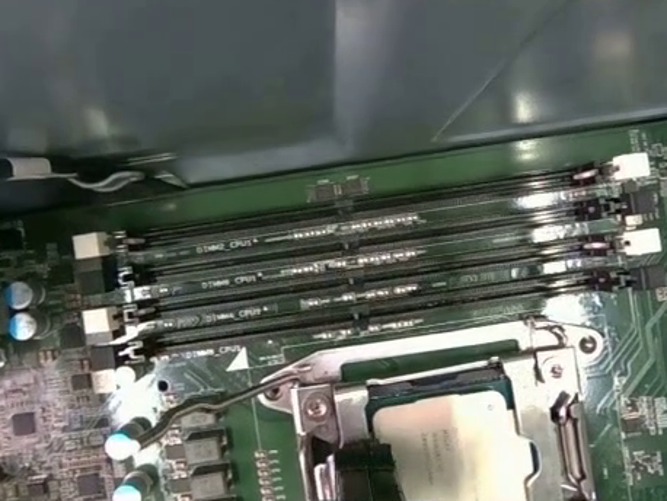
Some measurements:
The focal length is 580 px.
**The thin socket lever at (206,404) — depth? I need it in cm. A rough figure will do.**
17

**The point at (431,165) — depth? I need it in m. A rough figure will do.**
0.17

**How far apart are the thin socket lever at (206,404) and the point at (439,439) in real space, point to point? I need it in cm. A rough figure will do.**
7

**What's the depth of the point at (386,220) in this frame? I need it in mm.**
170

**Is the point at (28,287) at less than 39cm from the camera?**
yes

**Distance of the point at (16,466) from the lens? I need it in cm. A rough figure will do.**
17

